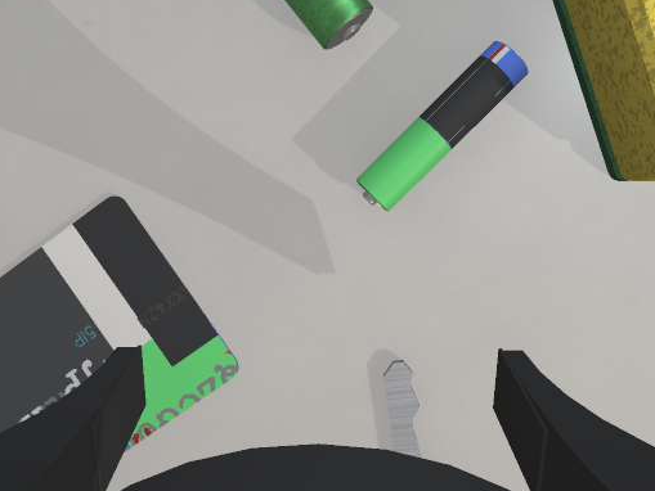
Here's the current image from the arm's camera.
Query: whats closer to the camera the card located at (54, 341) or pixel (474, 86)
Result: pixel (474, 86)
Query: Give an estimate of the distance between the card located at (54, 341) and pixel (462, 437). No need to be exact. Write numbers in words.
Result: one hundred three millimetres
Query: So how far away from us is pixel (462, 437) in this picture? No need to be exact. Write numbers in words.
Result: one hundred fifty-four millimetres
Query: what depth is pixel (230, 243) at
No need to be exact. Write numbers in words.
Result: one hundred fifty-three millimetres
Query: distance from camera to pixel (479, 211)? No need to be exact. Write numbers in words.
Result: one hundred forty-eight millimetres
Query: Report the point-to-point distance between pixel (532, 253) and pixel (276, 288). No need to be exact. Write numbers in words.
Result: sixty-one millimetres
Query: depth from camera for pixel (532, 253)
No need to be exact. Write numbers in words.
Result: one hundred forty-eight millimetres
